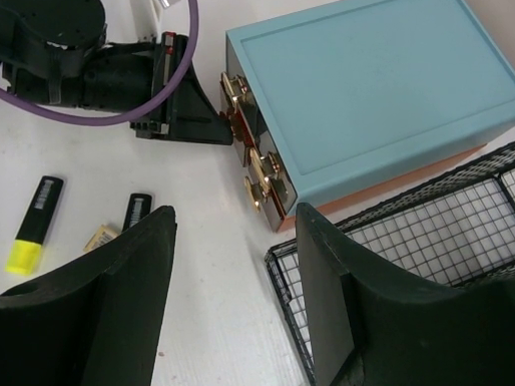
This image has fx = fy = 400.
1. Would cropping away the right half of the photo leave the barcode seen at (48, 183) in it?
(A) yes
(B) no
(A)
2. Camera's-eye view: which sideways move, right or left, would carry the gripper clear of the yellow cap seen at (25, 252)?
(A) left
(B) right
(B)
3. Scanning this image left to right, as in English, would you reach the barcode after or before the centre?
(A) after
(B) before
(B)
4. After a quarter turn clockwise of the image, which of the yellow cap seen at (25, 252) or the barcode lies closer to the right edge?
(A) the yellow cap
(B) the barcode
(B)
